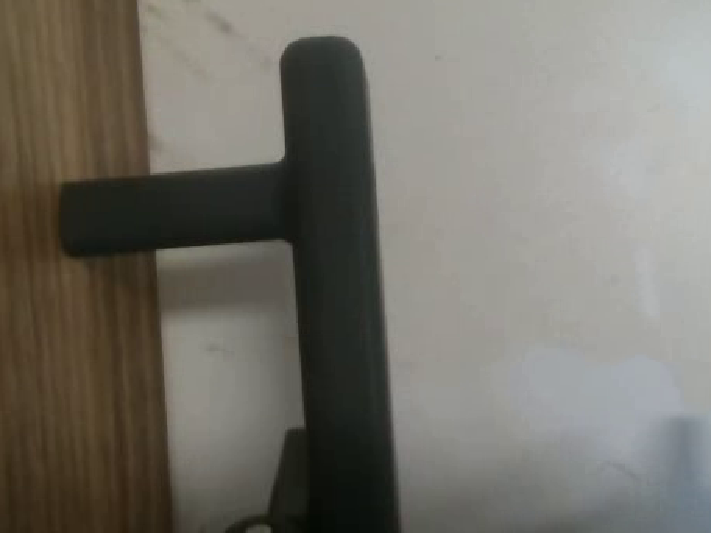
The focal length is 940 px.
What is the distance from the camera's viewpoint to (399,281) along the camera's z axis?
226 millimetres

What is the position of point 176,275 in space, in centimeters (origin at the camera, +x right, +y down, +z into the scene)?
(-4.4, 0.2, 23.2)

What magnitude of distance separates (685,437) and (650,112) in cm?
7.6

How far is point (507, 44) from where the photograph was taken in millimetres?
226

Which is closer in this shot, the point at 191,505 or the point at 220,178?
the point at 220,178

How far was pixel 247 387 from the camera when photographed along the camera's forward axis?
0.752 feet

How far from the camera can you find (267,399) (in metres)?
0.228

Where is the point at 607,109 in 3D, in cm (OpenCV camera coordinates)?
(5.9, -3.7, 22.3)

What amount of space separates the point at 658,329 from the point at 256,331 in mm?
95

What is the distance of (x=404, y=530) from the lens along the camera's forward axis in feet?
0.731

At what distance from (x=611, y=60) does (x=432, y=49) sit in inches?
1.66

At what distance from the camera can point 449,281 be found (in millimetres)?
225

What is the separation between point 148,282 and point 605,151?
0.111 m

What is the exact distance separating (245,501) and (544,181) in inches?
4.14

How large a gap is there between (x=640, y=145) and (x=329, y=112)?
0.103m

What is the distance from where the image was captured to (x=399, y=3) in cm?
23.0

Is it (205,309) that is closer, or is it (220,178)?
(220,178)

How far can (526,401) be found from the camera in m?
0.222

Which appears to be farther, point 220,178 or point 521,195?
point 521,195

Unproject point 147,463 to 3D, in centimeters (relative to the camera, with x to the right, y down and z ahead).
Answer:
(-4.5, 4.3, 20.5)

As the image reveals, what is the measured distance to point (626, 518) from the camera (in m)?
0.218
